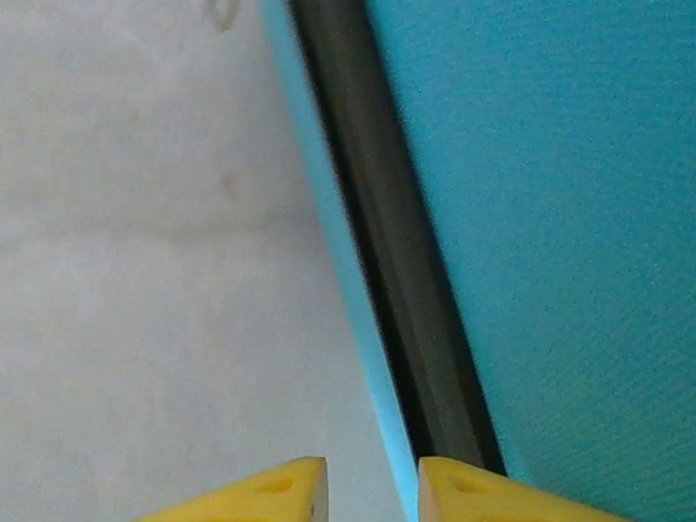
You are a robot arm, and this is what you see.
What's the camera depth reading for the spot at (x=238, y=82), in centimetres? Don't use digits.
twenty-two centimetres
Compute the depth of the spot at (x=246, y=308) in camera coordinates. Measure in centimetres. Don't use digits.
twenty-one centimetres
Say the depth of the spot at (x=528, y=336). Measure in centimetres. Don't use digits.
eight centimetres
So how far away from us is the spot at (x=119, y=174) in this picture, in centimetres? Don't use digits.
twenty-one centimetres
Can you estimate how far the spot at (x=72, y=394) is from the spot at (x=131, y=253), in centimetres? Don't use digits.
five centimetres
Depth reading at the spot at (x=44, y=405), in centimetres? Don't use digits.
nineteen centimetres
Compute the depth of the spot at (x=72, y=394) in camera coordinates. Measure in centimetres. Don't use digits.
nineteen centimetres
